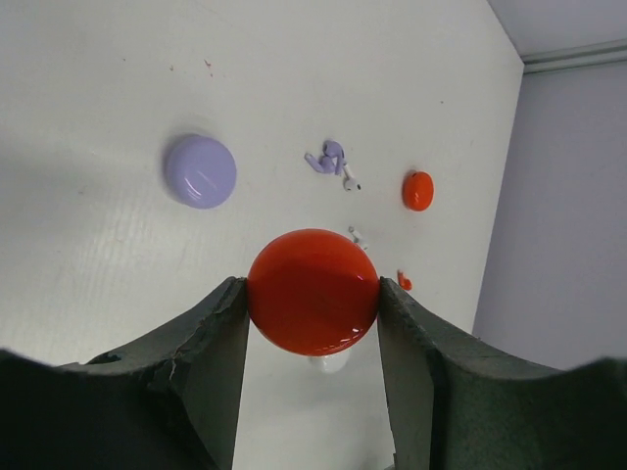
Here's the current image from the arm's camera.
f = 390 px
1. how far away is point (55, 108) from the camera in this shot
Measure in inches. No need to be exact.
8
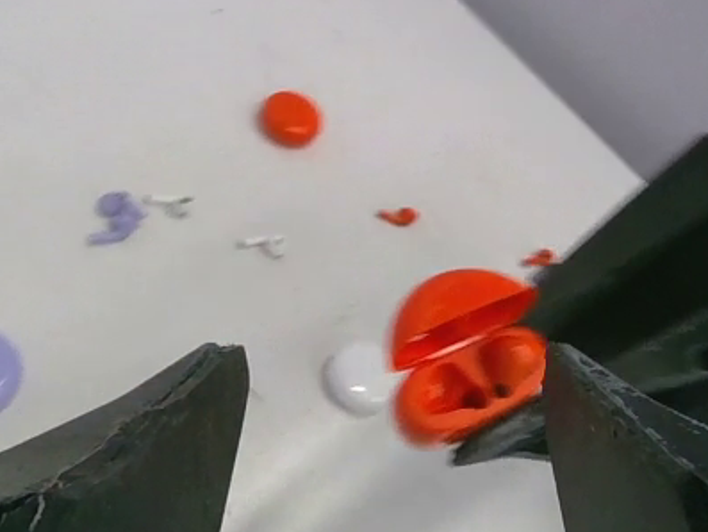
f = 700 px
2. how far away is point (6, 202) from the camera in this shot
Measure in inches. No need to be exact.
18
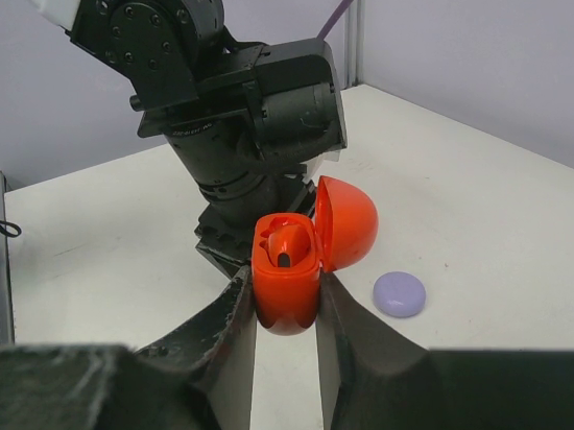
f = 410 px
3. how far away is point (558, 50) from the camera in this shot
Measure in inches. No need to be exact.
22
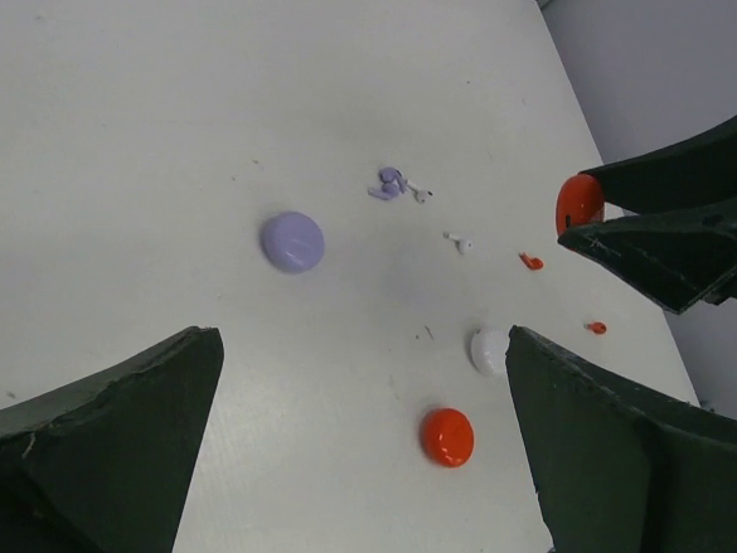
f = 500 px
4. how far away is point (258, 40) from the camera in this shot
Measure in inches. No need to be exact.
18
